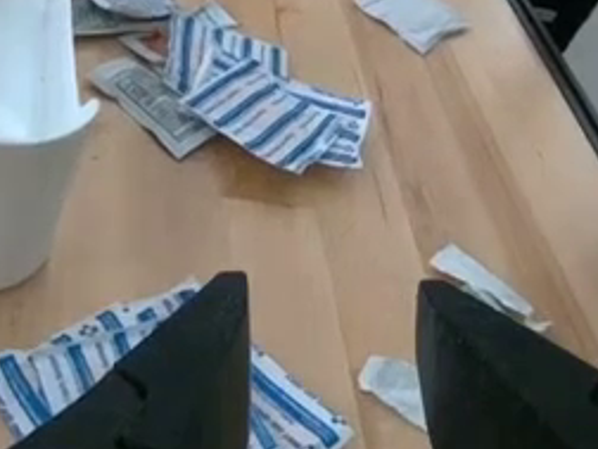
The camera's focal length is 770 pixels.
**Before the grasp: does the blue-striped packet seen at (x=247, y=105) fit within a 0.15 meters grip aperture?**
yep

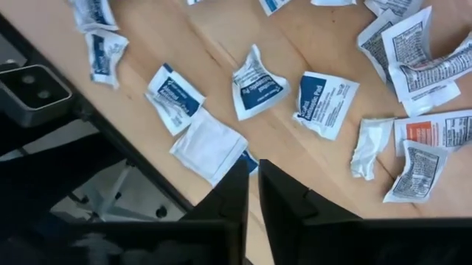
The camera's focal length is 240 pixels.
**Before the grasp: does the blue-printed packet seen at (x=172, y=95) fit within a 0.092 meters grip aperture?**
yep

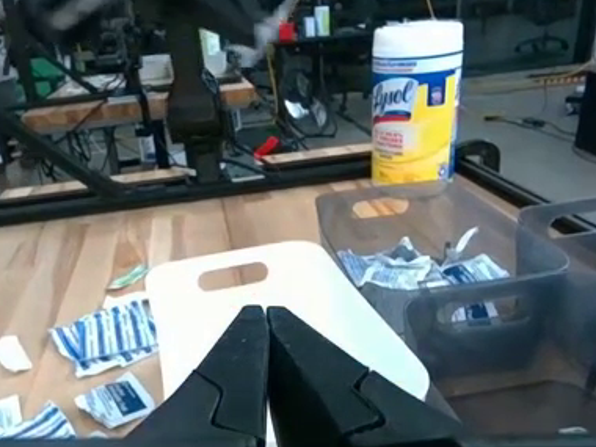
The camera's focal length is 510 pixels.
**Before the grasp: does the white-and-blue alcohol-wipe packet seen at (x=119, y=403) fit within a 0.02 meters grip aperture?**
nope

